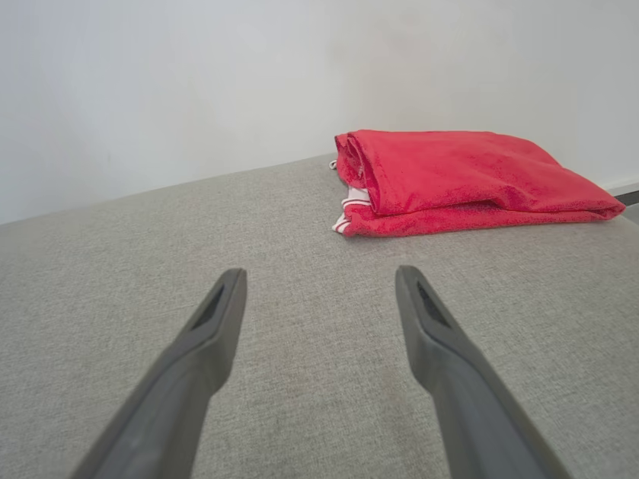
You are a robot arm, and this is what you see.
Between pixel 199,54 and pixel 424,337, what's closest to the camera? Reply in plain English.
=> Closer: pixel 424,337
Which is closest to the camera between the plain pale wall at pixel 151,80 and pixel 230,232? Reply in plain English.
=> It looks like pixel 230,232 is nearer.
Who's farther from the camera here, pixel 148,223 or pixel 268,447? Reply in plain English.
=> Pixel 148,223 is further.
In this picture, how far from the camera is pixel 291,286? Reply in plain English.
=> 0.244 meters.
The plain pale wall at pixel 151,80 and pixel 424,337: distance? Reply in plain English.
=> My estimate is 0.592 meters.
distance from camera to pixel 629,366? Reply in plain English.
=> Maybe 0.171 meters.
